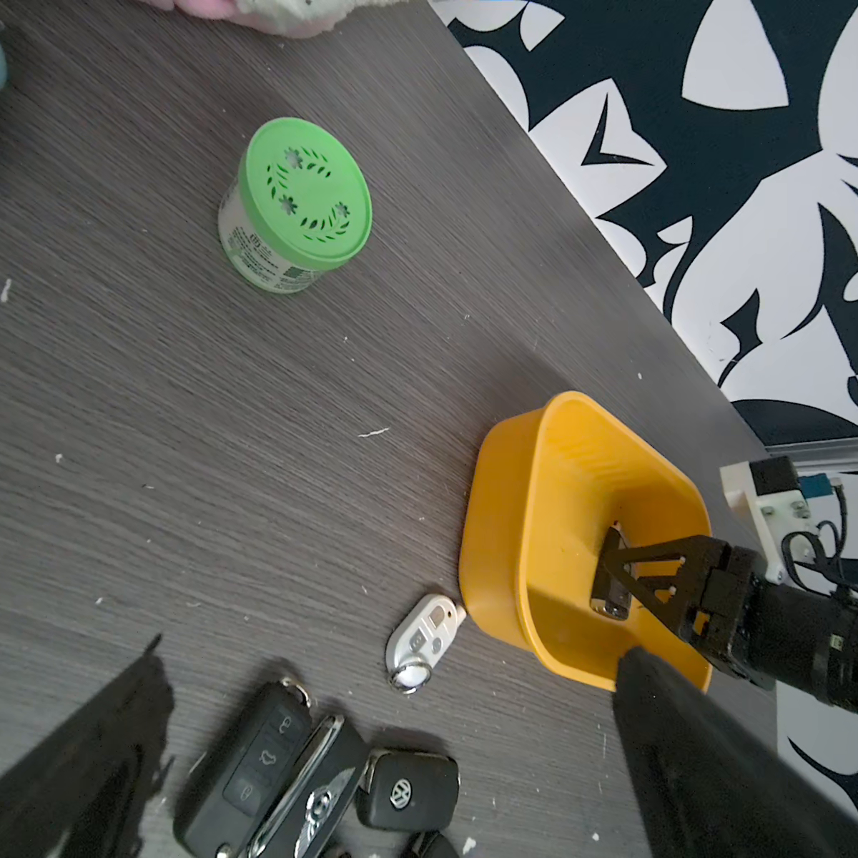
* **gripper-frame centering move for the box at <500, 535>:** right by 7 cm, down by 10 cm
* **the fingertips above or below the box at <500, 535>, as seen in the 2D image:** below
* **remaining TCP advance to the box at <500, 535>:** 16 cm
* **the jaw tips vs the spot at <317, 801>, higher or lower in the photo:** higher
